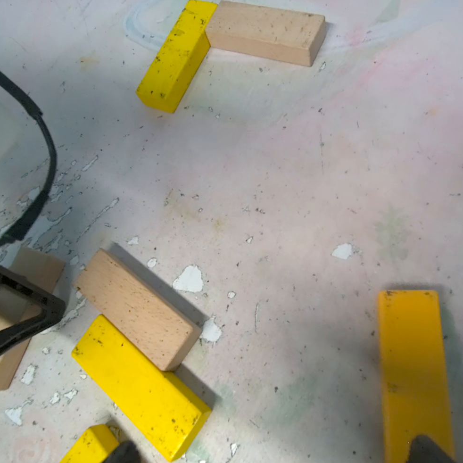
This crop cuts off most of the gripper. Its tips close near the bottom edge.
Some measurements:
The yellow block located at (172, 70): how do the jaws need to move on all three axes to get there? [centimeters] Left by 7.5 centimetres, up by 10.7 centimetres, forward by 22.5 centimetres
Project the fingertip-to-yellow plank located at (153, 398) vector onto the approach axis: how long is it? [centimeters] ~6.8 centimetres
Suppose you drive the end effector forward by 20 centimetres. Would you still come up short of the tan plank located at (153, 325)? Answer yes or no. No
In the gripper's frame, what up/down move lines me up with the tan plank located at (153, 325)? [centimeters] Down by 2.7 centimetres
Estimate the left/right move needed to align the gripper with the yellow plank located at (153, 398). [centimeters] Left by 6.4 centimetres
